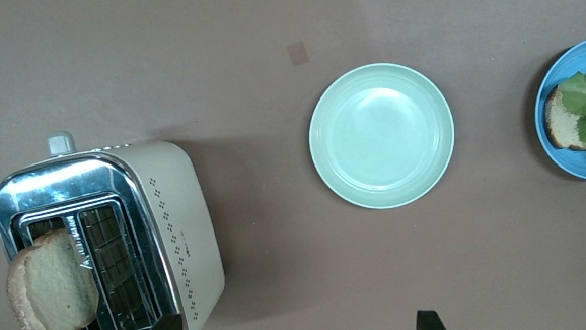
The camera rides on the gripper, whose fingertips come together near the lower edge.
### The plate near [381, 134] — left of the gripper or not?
No.

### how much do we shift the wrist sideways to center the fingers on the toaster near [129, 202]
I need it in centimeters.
left 18.6

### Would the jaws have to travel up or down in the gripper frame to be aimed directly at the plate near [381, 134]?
up

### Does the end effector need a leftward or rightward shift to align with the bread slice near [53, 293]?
left

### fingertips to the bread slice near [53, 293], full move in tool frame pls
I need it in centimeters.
left 25.4, down 7.3, forward 20.3

